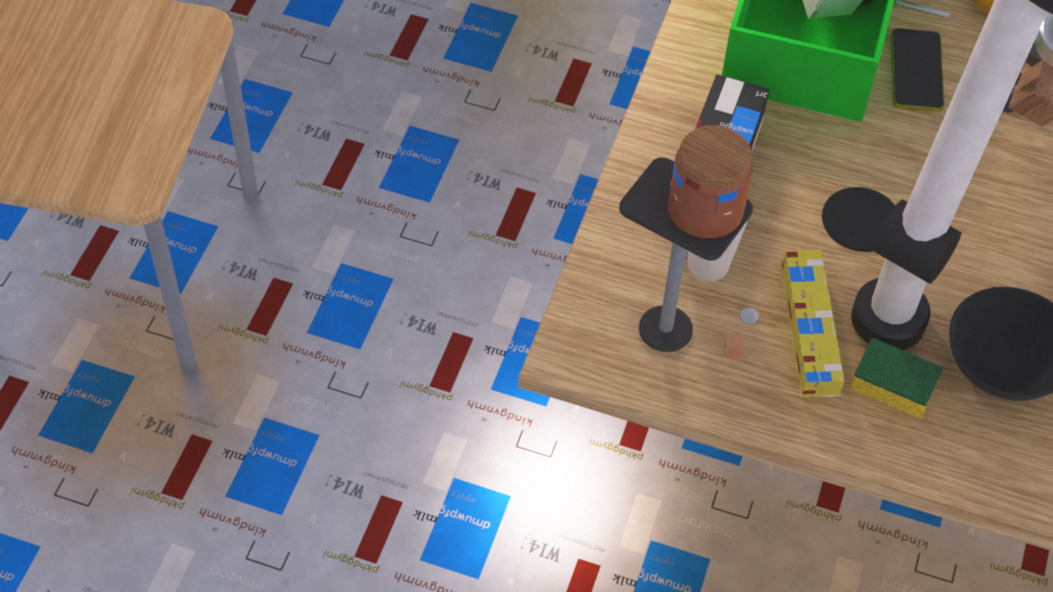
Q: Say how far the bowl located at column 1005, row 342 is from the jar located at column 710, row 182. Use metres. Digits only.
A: 0.54
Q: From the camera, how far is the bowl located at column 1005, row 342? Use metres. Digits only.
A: 2.18
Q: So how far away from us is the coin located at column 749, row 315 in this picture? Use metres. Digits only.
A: 2.19
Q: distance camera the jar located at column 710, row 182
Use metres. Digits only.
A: 1.86
